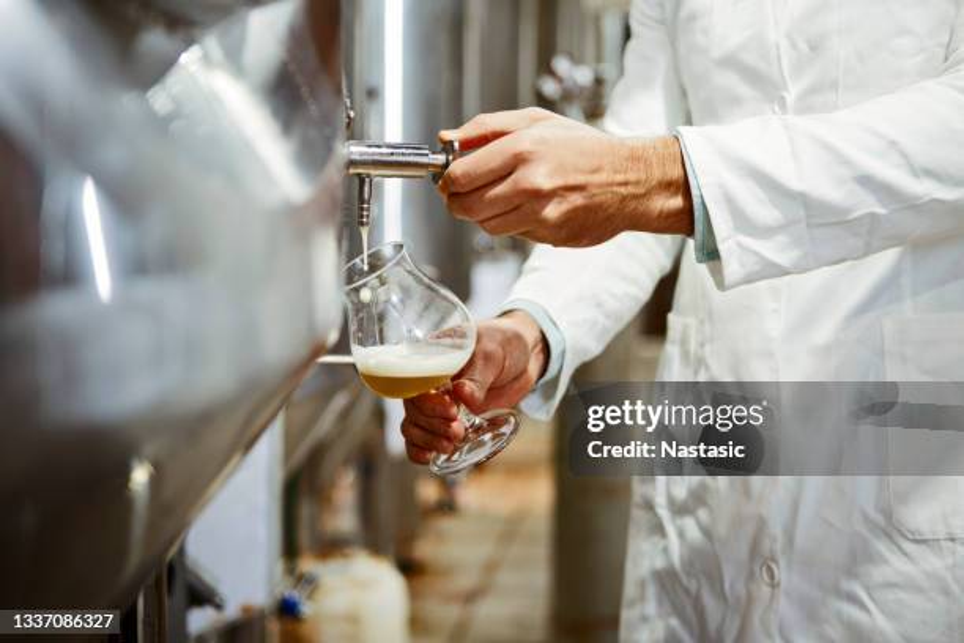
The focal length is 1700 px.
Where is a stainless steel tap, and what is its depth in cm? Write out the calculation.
Pixel: (393, 166)
Edge pixels: (350, 174), (457, 148)
Size in pixels = √((457 - 350)² + (174 - 148)²) = 110 px
Actual size ≈ 7.0 cm
Depth = focal length × actual size / size in pixels = 1700 × 7.0 / 110 = 108.2 cm
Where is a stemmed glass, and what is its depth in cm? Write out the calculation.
Pixel: (418, 345)
Edge pixels: (363, 256), (487, 459)
Size in pixels = √((487 - 363)² + (459 - 256)²) = 238 px
Actual size ≈ 16.6 cm
Depth = focal length × actual size / size in pixels = 1700 × 16.6 / 238 = 118.6 cm
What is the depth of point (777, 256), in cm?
116.2
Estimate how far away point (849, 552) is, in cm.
127.5
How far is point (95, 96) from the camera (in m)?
0.801
